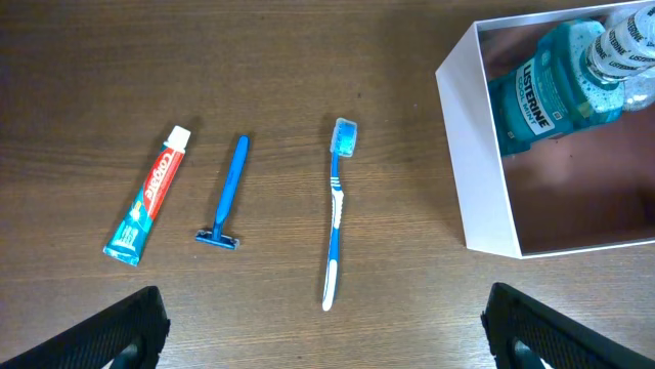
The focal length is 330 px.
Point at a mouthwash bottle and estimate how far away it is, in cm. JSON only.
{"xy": [558, 97], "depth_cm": 22.9}
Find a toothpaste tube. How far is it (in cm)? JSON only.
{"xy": [124, 247], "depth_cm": 32.0}
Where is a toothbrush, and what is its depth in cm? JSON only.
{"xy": [344, 136], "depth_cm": 33.3}
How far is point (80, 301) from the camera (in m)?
0.326
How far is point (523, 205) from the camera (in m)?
0.341
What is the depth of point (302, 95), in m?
0.353
